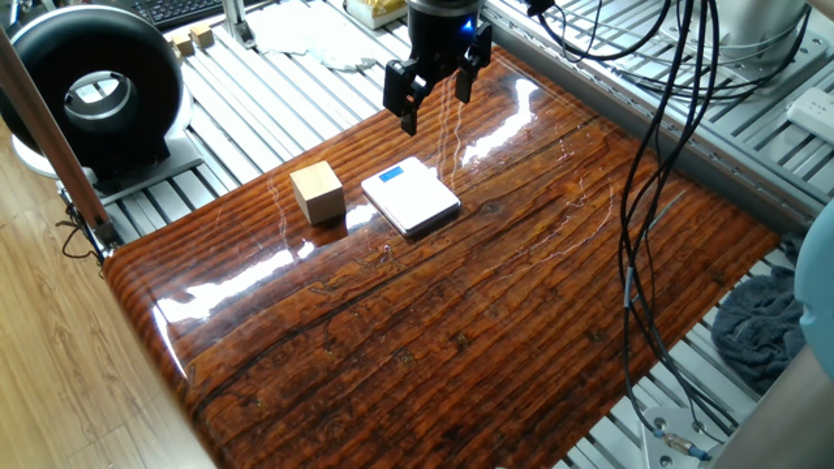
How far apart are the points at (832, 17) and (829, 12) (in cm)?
0.5
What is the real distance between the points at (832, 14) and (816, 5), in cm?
1.2
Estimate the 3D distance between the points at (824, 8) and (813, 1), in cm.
0.8
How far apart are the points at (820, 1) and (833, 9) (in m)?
0.009
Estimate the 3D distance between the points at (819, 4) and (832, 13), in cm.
1.0
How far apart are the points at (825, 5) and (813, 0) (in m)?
0.009
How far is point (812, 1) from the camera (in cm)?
36.6
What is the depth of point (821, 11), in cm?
36.6
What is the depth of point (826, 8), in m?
0.358
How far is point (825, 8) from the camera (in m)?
0.359
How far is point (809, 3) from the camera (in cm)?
37.0
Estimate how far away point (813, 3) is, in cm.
36.6
